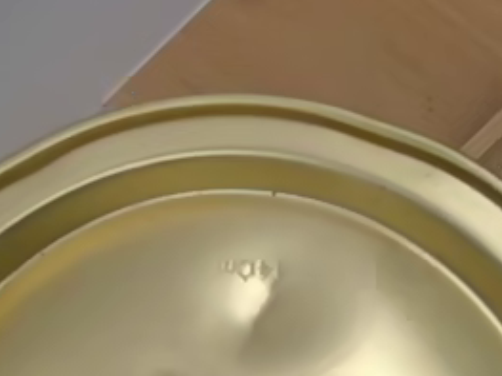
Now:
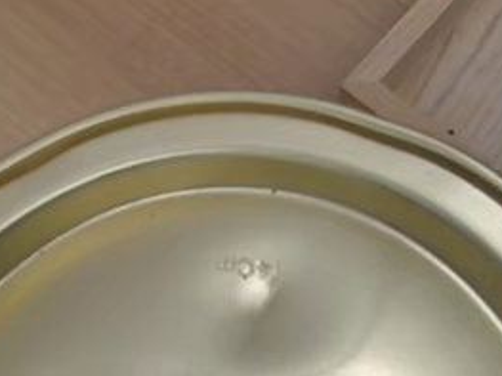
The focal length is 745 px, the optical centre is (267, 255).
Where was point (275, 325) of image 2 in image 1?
moved
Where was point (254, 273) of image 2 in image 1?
moved
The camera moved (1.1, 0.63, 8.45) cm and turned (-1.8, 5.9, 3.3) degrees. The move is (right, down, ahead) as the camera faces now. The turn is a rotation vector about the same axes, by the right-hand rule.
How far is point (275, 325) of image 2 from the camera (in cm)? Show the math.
Match in image 1: it moved, so can't triangulate
Depth by eye ~ 14.2 cm
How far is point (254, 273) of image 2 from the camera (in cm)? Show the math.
Match in image 1: it moved, so can't triangulate
Depth by eye ~ 14.5 cm
